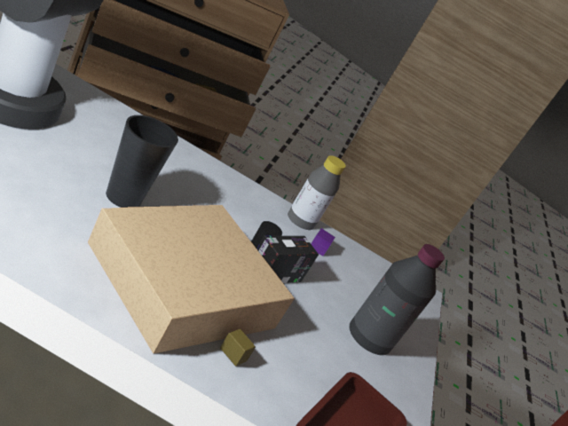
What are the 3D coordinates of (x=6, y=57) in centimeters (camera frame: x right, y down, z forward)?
(-35.6, -20.0, 87.7)

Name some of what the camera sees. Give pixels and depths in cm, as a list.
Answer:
- bottle (397, 301): 83.9 cm
- block (322, 241): 100.2 cm

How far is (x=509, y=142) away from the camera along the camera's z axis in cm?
212.9

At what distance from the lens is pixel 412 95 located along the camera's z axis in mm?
2145

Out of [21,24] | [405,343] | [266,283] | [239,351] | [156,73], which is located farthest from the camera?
[156,73]

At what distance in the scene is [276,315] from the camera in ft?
2.64

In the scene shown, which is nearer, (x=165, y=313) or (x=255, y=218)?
(x=165, y=313)

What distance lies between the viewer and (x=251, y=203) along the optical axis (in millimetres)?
1036

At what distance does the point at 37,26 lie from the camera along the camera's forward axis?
853 mm

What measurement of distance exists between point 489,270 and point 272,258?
6.995 ft

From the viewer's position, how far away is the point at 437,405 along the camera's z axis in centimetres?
194.1

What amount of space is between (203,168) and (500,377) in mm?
1537

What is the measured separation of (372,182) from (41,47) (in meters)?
1.55

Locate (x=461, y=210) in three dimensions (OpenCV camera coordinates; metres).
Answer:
(0.589, -0.007, 2.260)

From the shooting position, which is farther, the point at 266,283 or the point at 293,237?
the point at 293,237

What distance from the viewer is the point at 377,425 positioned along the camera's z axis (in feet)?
2.53

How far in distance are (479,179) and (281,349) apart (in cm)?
155.8

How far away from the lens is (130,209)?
789 millimetres
